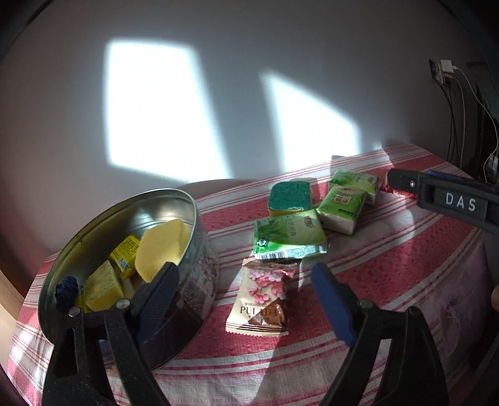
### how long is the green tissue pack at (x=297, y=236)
7.0 cm

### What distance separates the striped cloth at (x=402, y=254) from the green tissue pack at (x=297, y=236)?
12.4 cm

